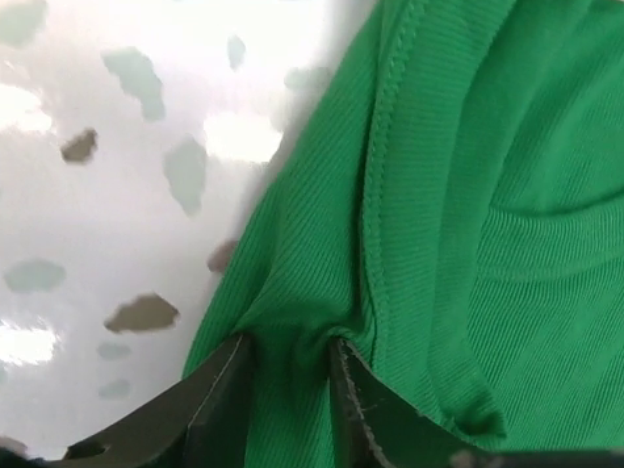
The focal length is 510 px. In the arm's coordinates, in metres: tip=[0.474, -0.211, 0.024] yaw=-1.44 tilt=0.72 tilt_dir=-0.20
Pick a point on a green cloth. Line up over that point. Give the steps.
Green cloth: pixel (494, 209)
Going straight down, the gripper lands at: (288, 345)
Gap right in the image: about 0.069 m
Gap up in the image: about 0.037 m
Image right, in the arm's axes = (cos(yaw), sin(yaw)) = (cos(-1.44), sin(-1.44)) = (0.130, -0.991)
Image up, in the arm's axes = (-sin(yaw), cos(yaw)) = (0.991, 0.130)
Move = gap right * image right + gap up * image up = 0.069 * (0.130, -0.991) + 0.037 * (0.991, 0.130) = (0.046, -0.064) m
Goal = tip + move = (0.474, -0.211) + (0.046, -0.064) = (0.520, -0.275) m
Distance to move = sqrt(0.046^2 + (-0.064)^2) = 0.079 m
Lined up before the move (within 0.02 m)? 0.079 >= 0.02, so no
